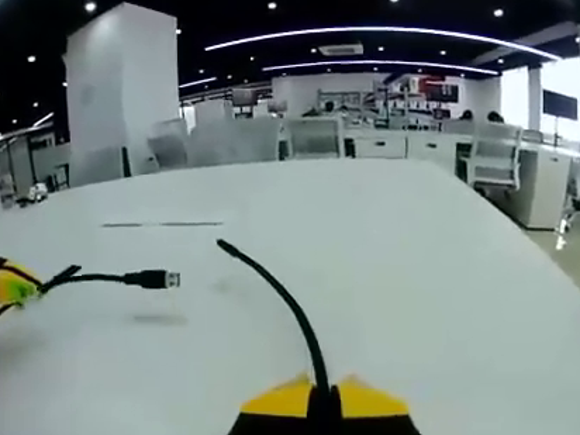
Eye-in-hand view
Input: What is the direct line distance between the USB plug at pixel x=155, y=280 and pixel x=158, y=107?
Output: About 3.399 m.
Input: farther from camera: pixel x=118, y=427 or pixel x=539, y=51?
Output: Pixel x=539, y=51.
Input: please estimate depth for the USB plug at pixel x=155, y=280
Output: About 0.227 m.
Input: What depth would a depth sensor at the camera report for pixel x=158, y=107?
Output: About 3.015 m.
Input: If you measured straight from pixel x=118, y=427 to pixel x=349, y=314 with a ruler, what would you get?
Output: About 0.190 m.
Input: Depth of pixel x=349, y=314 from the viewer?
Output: About 0.222 m.
